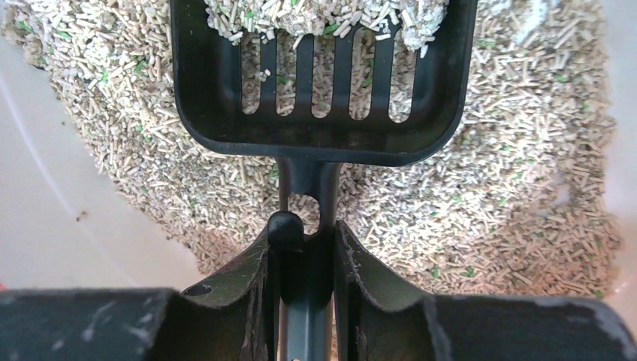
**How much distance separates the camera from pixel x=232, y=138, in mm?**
122mm

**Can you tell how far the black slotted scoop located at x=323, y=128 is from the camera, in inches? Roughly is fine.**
5in

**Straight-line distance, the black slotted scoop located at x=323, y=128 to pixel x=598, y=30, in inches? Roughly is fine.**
5in

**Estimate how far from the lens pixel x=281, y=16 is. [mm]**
125mm

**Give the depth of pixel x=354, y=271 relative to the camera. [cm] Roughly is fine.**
9cm

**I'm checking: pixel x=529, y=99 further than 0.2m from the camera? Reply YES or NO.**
NO

